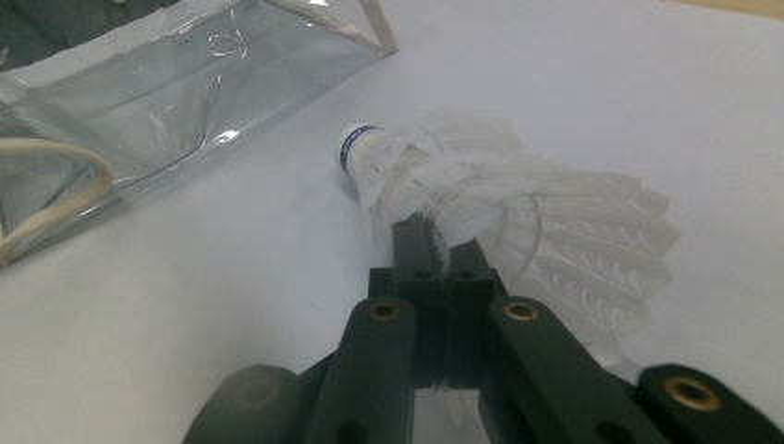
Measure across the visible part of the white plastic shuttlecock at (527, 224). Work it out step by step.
Physical span ≈ 13.1 cm
Endpoints: (346, 132), (656, 290)
Span in the image = √((656 − 346)² + (290 − 132)²) = 348 px
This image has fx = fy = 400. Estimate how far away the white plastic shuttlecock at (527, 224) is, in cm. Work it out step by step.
Distance = focal length × physical span / span in the image = 400 × 13.1 / 348 = 15.1 cm
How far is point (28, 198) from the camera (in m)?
0.217
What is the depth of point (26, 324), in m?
0.166
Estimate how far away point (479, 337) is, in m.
0.078
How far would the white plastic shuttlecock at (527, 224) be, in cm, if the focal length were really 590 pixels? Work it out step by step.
Distance = focal length × physical span / span in the image = 590 × 13.1 / 348 = 22.2 cm
